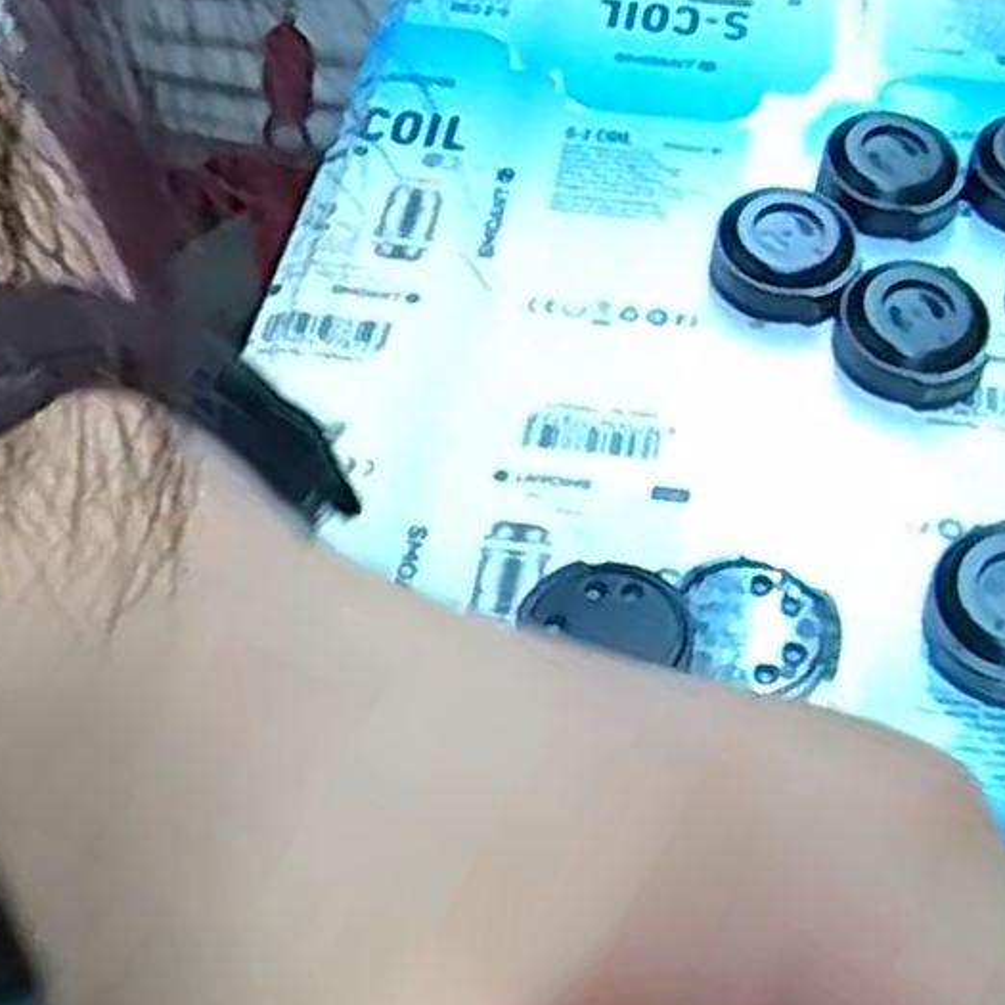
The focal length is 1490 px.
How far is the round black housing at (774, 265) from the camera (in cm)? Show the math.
Edge pixels: (709, 260), (856, 260)
Real span ≈ 3.1 cm
Span in pixels = 856 - 709 = 147 px
Depth = focal length · real span / span in pixels = 1490 · 3.1 / 147 = 31.4 cm
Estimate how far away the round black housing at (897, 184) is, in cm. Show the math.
Edge pixels: (818, 176), (959, 176)
Real span ≈ 3.1 cm
Span in pixels = 959 - 818 = 141 px
Depth = focal length · real span / span in pixels = 1490 · 3.1 / 141 = 32.8 cm
